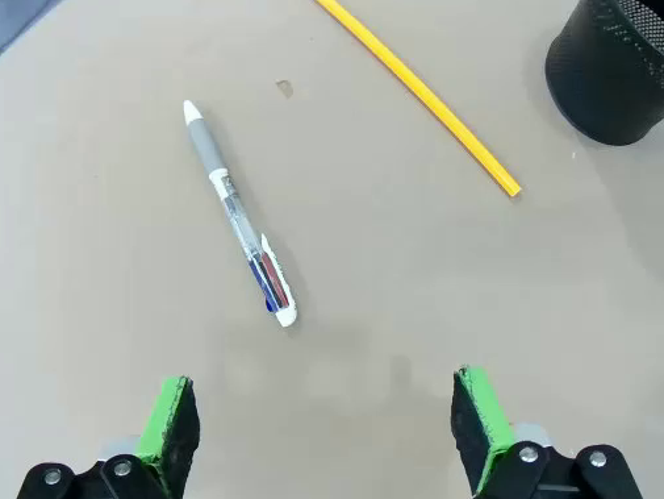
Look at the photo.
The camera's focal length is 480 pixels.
Depth of the white pen at (239, 216) from the viewer? Answer in a sentence.

The photo places the white pen at (239, 216) at a depth of 257 mm.

Which one is more in the foreground, the holder at (652, 45) or the pencil at (410, 84)? Answer in a sentence.

Measured from the camera, the closer of the holder at (652, 45) and the pencil at (410, 84) is the holder.

Is the separation between pixel (362, 404) and the camera under 400 mm?

yep

